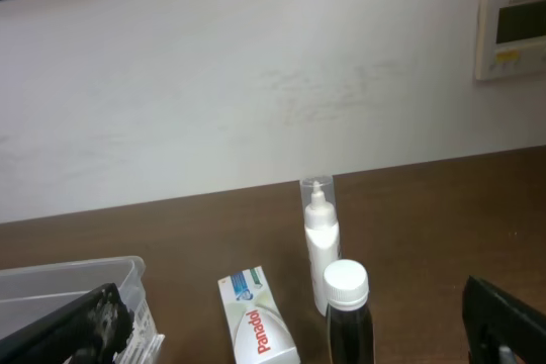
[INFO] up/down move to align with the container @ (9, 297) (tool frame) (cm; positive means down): 17.6
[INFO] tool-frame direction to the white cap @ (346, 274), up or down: down
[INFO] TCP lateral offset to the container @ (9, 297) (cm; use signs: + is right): -27.8
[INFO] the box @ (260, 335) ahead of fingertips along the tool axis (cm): 13.7
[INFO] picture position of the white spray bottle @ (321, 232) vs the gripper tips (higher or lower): higher
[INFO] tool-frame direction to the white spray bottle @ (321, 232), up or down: down
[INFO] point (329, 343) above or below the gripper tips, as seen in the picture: below
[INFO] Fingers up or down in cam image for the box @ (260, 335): down
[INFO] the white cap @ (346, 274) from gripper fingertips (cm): 13.7
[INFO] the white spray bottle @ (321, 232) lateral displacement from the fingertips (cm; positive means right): 3.6
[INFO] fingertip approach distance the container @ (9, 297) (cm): 18.0
